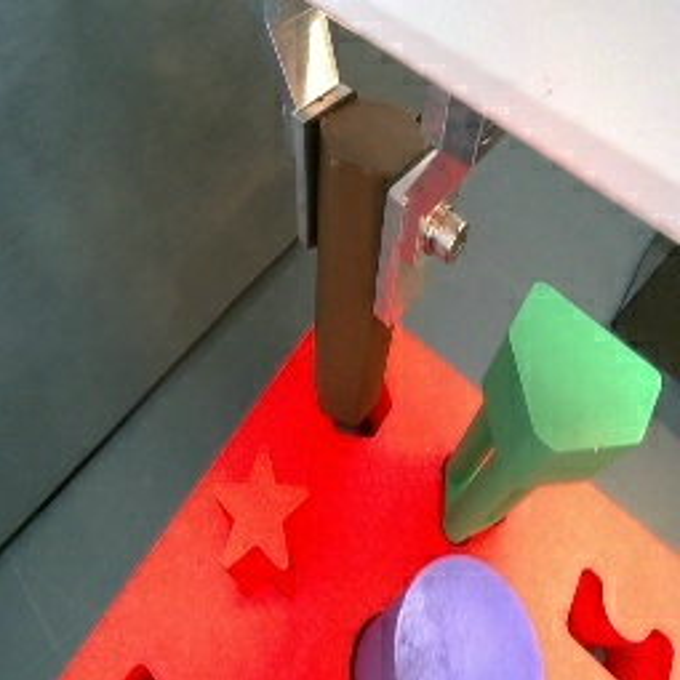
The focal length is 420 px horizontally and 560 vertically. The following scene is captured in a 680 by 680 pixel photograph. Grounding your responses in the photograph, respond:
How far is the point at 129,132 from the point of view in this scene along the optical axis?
24.7 cm

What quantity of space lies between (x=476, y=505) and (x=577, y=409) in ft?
0.198

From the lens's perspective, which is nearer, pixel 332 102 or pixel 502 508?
pixel 332 102

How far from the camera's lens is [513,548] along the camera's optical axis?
197 mm

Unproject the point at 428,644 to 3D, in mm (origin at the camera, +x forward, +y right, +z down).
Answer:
(90, 19, 50)

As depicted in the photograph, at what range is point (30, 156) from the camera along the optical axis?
22.0cm

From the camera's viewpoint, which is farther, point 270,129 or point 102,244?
point 270,129

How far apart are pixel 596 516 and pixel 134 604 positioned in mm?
218

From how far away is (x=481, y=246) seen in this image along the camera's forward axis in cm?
33.8

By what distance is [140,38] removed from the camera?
24.7cm

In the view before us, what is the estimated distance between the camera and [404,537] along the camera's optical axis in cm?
19.7

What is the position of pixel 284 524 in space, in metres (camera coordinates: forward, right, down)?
(0.148, -0.020, 0.049)

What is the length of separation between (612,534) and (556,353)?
126 mm

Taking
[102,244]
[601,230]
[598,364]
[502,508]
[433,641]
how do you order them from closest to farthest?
1. [433,641]
2. [598,364]
3. [502,508]
4. [102,244]
5. [601,230]

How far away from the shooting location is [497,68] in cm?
7.4

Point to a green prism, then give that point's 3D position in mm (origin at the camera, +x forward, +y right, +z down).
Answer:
(550, 409), at (114, 57, 14)

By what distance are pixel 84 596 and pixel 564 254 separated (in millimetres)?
377

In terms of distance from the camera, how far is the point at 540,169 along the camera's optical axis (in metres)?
0.379
